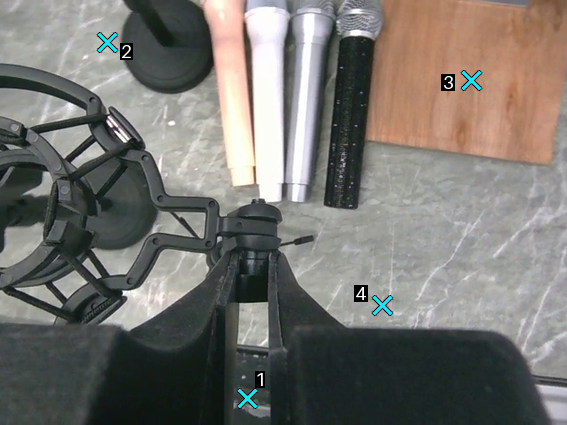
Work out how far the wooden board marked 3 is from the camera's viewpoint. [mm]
443

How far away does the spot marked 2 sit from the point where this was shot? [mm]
439

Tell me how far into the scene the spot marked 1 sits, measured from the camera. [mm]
463

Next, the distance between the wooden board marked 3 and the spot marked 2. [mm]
423

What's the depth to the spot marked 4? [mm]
466

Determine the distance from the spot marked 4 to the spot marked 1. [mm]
198

